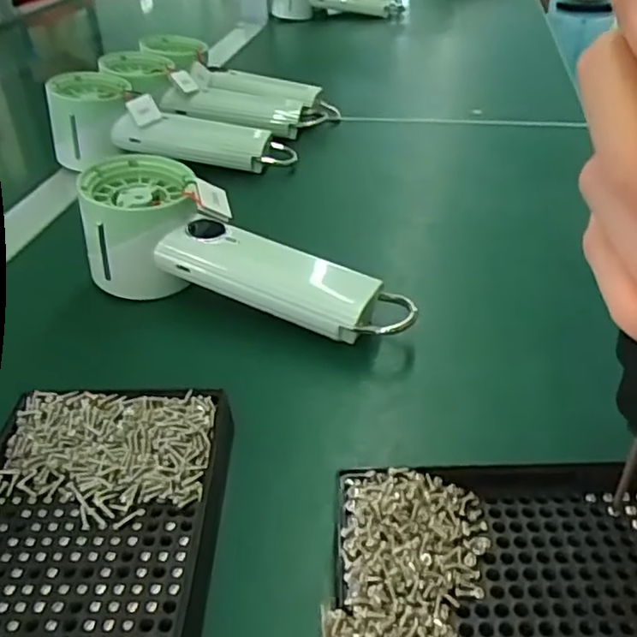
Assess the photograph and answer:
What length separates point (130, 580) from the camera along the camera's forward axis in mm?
214

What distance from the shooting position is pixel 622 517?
229 millimetres

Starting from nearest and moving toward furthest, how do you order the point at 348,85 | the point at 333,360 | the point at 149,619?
the point at 149,619 → the point at 333,360 → the point at 348,85

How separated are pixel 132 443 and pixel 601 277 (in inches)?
7.14

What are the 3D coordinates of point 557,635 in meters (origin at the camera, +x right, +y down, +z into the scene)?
(0.073, 0.097, 0.195)

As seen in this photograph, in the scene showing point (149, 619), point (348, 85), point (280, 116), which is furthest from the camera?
point (348, 85)

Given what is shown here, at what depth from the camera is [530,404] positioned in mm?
291

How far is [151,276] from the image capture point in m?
0.357

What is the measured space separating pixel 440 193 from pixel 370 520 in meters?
0.312

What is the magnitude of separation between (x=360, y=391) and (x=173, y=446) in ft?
0.317

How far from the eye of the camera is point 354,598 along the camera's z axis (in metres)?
0.194

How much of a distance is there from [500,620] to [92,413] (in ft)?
0.559

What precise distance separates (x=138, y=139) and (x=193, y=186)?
0.576 ft

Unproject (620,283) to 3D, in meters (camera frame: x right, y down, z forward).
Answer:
(0.078, -0.009, 0.166)

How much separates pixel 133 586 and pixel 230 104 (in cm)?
43.9

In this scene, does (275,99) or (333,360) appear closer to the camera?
(333,360)

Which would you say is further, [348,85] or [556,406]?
[348,85]

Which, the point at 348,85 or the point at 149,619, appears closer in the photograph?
the point at 149,619

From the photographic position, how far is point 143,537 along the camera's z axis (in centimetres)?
22.8

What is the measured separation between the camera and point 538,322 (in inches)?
13.40

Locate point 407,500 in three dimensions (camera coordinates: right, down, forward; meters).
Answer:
(0.031, 0.063, 0.222)

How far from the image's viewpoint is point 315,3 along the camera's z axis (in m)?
0.921

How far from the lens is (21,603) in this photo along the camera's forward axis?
0.208 m
